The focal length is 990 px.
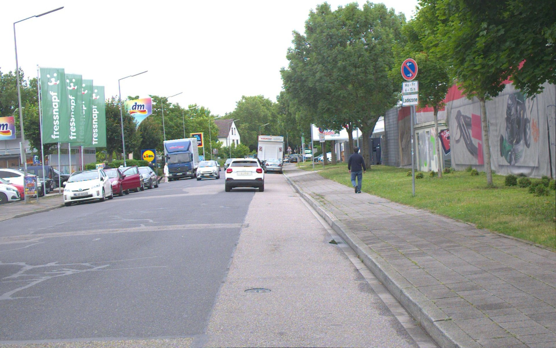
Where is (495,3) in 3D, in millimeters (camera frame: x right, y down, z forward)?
(3710, -2815, 16812)

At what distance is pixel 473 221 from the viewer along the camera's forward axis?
18.1 m

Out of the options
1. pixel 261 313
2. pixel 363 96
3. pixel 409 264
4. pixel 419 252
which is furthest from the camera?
pixel 363 96

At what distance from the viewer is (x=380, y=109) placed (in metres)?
70.3

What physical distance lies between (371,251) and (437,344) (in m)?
6.42

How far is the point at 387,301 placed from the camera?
10.6 metres

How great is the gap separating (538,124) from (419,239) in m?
18.6

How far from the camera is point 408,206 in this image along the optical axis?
25.3m

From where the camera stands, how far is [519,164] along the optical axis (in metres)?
35.9

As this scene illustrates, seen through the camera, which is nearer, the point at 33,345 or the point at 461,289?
the point at 33,345

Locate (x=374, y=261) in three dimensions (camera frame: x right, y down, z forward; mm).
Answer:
(1361, 1253, 13764)

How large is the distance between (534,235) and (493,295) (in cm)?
529

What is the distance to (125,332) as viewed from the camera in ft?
28.5

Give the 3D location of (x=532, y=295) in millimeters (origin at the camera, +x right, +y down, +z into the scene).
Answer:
(2409, 1172, 9337)

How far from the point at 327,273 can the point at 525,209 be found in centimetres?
719

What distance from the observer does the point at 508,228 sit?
52.0 ft

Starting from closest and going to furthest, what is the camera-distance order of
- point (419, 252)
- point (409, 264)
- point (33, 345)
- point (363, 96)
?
1. point (33, 345)
2. point (409, 264)
3. point (419, 252)
4. point (363, 96)

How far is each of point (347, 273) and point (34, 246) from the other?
8.13 m

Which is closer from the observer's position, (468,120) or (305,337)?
(305,337)

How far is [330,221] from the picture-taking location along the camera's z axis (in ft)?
78.3

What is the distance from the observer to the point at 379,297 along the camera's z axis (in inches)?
432

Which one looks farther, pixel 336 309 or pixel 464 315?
pixel 336 309

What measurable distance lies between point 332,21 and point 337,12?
173 centimetres
